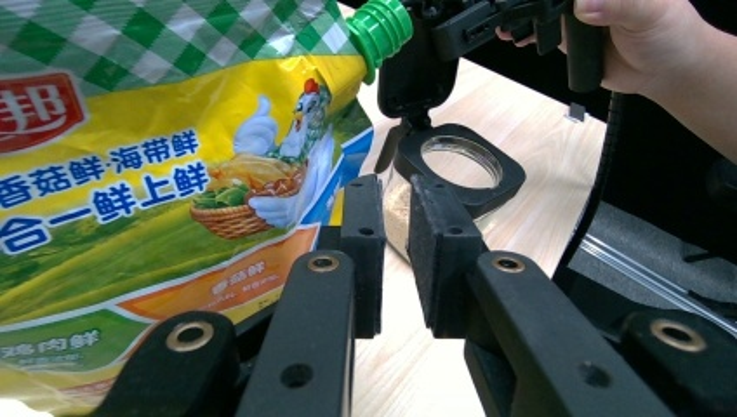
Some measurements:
### Distance between the glossy printed plastic pouch located at (164,164) and the point at (119,384) please
Report lengths in cm. A rough figure will do.
~6 cm

### what's the real distance the point at (19,129) to the smooth green plastic cap located at (379,28)
Report lengths in cm. A rough figure will do.
That's roughly 9 cm.

### Camera distance of the smooth green plastic cap located at (379,28)? Report lengths in cm. A rough figure will do.
Close to 11 cm.

### Next, the distance between the point at (310,63) and the point at (103,370). Report lengths in cm. A rough figure will do.
Roughly 11 cm in a straight line.

### Is the point at (103,370) at a shallower depth than the point at (89,188)?
no

### Report the depth value at the point at (310,63). Report lengths in cm. A rough figure will do.
Estimated at 10 cm.

### How far away from the viewer does the glossy printed plastic pouch located at (164,164) sit? Report lengths in cm. A rough figure will do.
Its depth is about 9 cm.

### Report the point-to-point distance between the point at (89,188) and the point at (310,91). Report lengths in cm. A rough figure will do.
That's roughly 6 cm.

